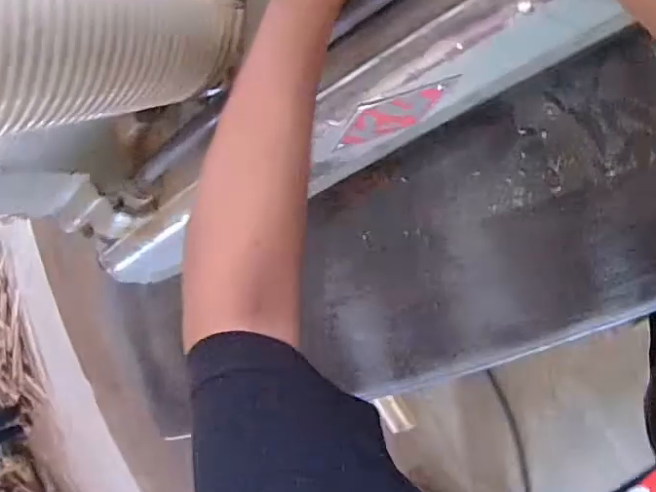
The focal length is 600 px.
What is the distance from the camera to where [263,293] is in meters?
0.319

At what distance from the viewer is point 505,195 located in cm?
55.7

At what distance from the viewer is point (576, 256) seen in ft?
1.726

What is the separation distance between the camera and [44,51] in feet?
1.248

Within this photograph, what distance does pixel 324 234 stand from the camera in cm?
71.6

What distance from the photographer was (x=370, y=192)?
0.658m

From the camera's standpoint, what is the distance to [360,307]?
698mm
